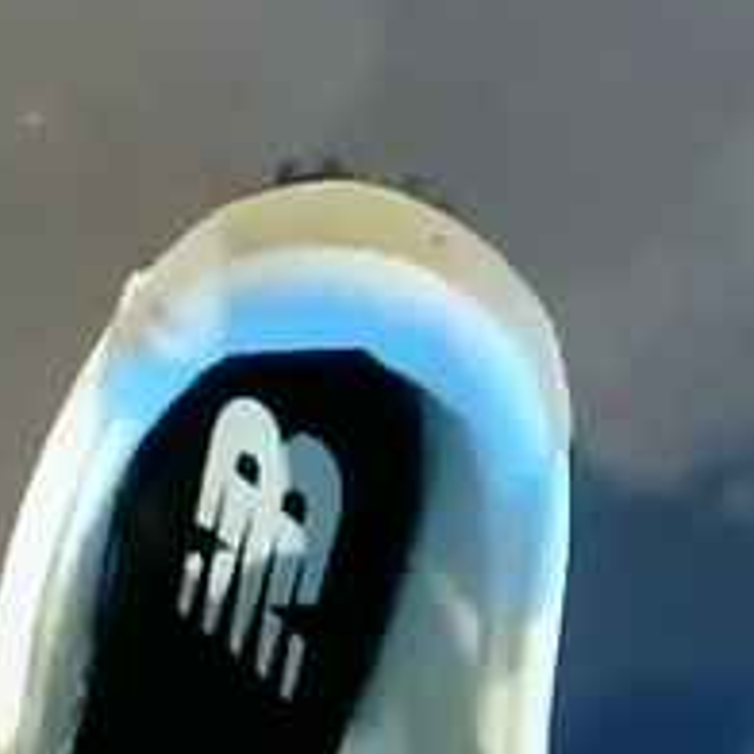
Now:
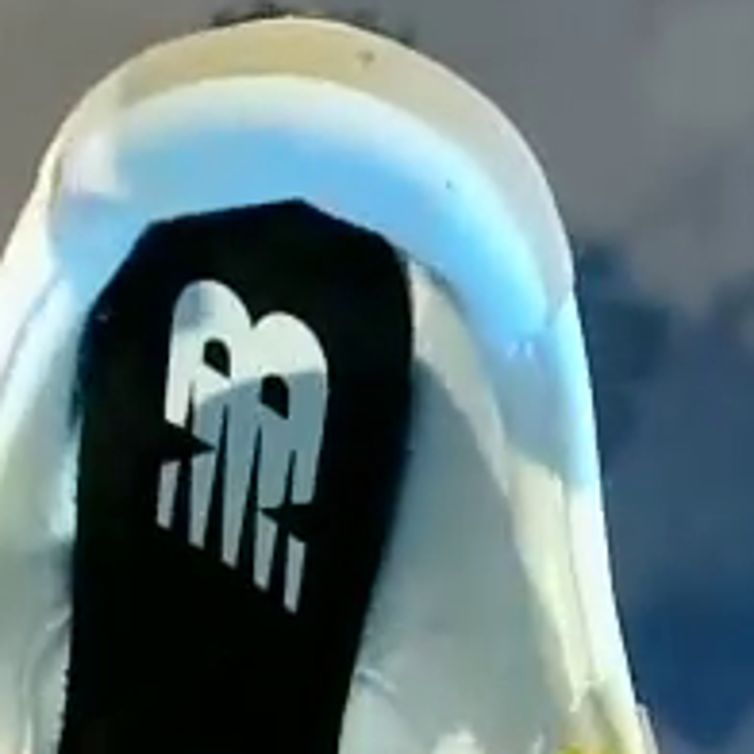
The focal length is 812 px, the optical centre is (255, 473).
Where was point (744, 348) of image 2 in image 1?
[721, 484]
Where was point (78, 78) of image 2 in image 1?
[125, 182]
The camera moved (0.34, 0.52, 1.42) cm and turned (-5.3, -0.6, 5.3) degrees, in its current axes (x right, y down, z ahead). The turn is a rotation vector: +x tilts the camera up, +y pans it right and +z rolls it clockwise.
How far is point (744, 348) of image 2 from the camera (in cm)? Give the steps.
Match in image 1: (721, 484)
Lens distortion: too large to triangulate
Depth by eye ≈ 17.9 cm
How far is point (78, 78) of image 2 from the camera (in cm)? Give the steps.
Match in image 1: (125, 182)
Lens distortion: too large to triangulate
Depth by eye ≈ 17.0 cm
